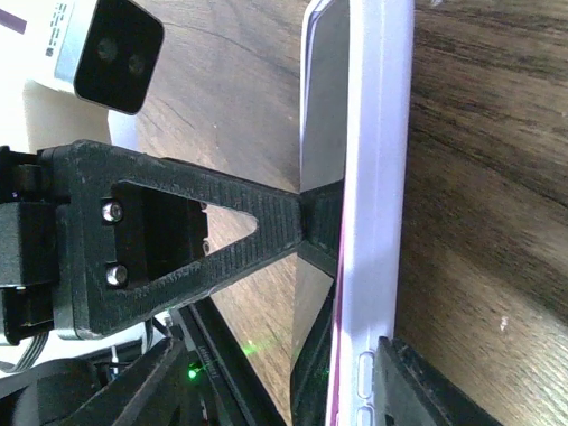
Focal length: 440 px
I want to know how far pixel column 156, row 353 is from the camera. Report lengths in cm. Leave out the unit. 8.3
How long would a straight line from pixel column 415, row 156 to pixel column 241, row 68 be? Report lengths in cm. Leave out the unit. 12.2
Quick one: pixel column 241, row 68 or pixel column 94, row 370, which is farther out from the camera? pixel column 94, row 370
